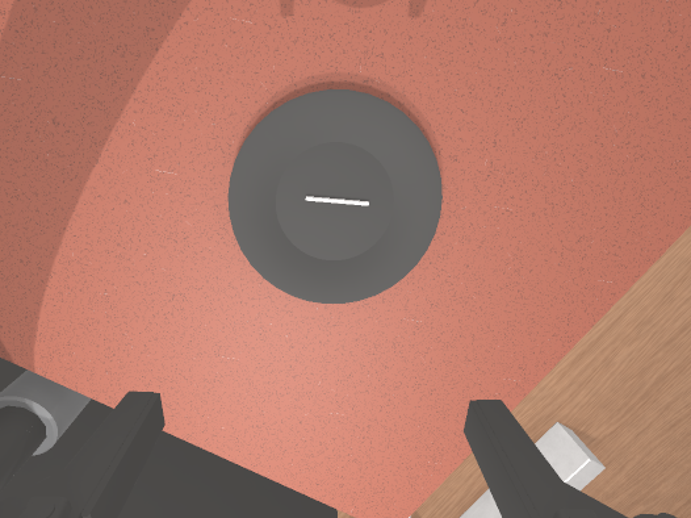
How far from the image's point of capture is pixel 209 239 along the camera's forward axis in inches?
15.57

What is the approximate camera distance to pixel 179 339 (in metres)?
0.428

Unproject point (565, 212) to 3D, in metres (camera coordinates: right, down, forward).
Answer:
(0.235, -0.050, 0.427)

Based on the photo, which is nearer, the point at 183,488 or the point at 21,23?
the point at 21,23

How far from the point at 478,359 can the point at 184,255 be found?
0.370 metres

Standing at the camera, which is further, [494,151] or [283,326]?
[283,326]

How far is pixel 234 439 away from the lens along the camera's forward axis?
1.574ft

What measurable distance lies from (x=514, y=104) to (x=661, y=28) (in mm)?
144

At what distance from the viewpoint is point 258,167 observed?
366mm

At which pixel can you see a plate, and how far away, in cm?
(342, 166), 38.3 cm

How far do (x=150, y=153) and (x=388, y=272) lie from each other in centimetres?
27.3

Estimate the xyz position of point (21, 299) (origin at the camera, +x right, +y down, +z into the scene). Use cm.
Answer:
(-36.3, 4.5, 39.4)

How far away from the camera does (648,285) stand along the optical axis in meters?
1.560

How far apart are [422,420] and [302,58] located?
17.52 inches

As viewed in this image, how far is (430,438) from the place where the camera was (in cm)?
50.8

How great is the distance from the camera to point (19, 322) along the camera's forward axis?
15.82 inches

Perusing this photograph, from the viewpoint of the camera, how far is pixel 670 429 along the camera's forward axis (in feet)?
5.935
